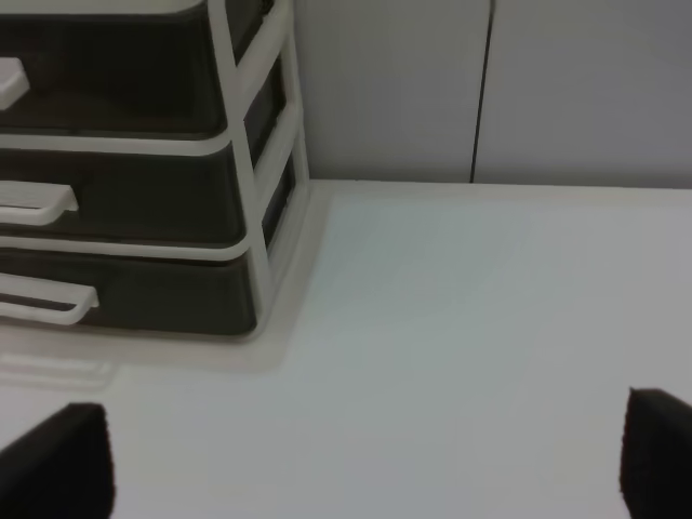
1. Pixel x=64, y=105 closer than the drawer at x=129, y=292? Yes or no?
yes
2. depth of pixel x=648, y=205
That's 62.9 centimetres.
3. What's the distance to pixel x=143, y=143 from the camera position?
Maybe 39.4 centimetres.
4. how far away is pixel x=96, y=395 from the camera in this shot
It's about 47.9 centimetres away.
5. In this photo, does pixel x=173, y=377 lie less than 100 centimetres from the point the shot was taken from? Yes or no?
yes
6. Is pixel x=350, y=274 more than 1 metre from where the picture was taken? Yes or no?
no
